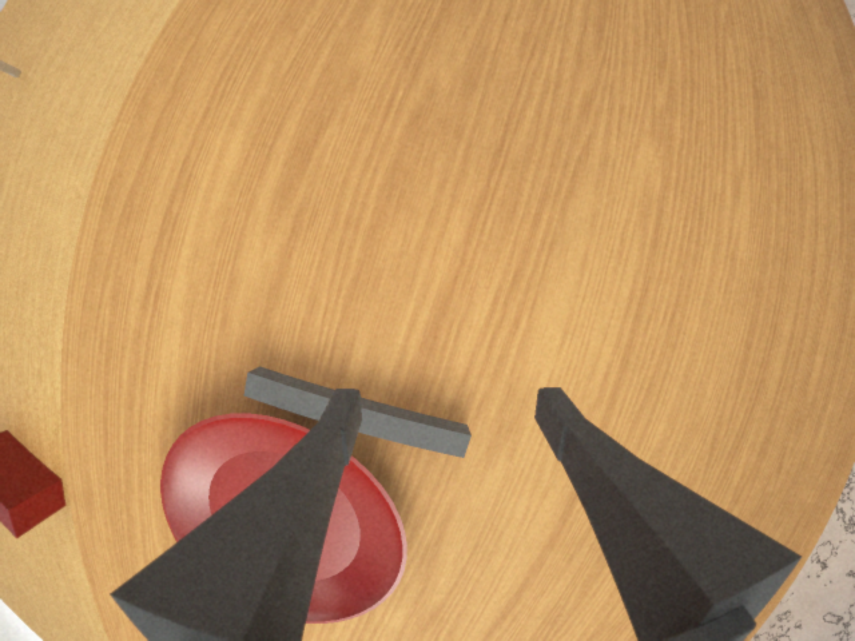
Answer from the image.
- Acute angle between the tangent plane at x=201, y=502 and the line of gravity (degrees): 64
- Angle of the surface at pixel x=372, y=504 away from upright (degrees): 60
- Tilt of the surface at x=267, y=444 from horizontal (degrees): 26
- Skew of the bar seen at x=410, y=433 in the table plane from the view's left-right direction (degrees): 15
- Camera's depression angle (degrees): 85
